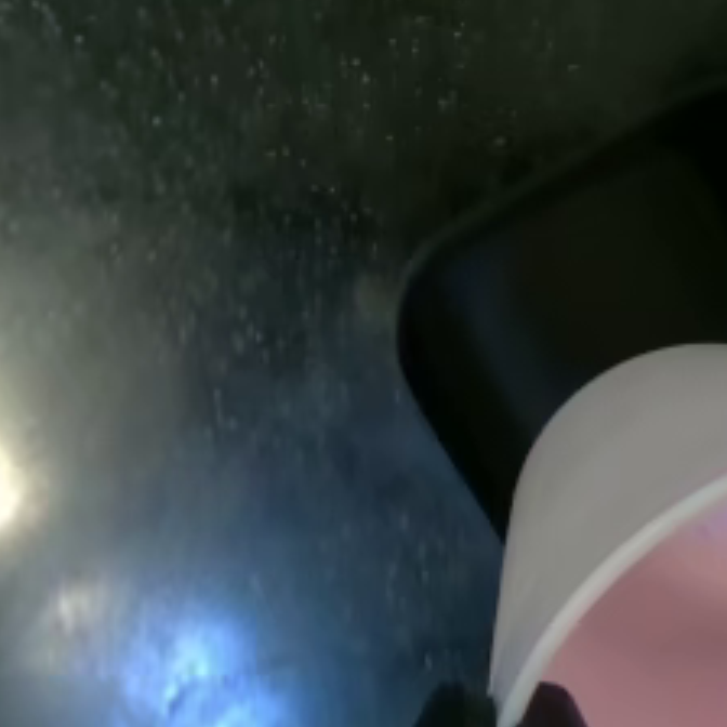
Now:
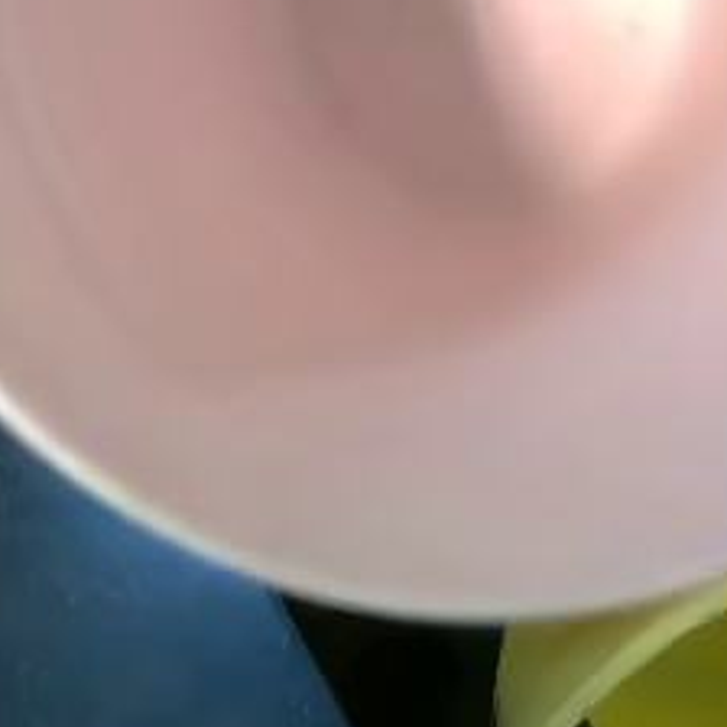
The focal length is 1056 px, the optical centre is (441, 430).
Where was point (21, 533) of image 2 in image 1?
out of view
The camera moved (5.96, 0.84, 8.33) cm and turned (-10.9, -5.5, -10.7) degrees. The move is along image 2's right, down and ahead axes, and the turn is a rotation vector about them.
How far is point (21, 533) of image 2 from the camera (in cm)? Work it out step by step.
Same point in image 1: out of view, so can't triangulate
Depth by eye ≈ 16.1 cm
